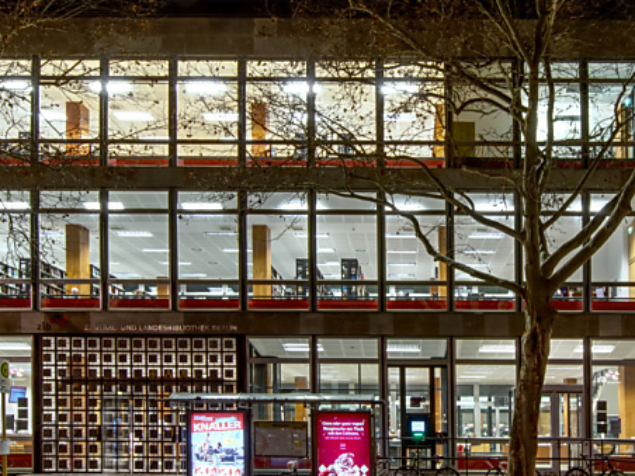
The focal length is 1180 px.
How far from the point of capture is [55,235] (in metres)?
27.6

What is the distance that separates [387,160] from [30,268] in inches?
333

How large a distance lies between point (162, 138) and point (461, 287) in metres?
7.62

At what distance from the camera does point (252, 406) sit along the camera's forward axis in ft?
72.1

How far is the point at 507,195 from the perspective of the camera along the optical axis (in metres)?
26.8

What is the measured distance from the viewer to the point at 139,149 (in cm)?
2738

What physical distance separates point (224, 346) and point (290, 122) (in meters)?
5.91

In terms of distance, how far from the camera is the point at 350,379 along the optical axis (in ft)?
87.4

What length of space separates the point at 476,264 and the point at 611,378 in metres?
4.04

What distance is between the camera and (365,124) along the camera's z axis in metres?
27.5

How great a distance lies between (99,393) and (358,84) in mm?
9069

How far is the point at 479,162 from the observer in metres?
26.7

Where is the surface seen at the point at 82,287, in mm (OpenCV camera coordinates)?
(-5259, 1090, 27297)

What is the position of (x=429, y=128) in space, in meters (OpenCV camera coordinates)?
(2.61, -2.56, 27.30)

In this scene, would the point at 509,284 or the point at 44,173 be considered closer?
the point at 509,284

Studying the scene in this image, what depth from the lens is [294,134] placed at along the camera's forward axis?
77.0ft

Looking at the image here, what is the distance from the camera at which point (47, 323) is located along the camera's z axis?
27.1 metres

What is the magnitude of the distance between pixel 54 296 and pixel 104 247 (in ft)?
5.34

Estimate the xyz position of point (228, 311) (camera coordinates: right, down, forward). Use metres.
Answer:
(-1.96, 1.62, 26.74)

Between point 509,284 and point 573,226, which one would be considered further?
point 573,226
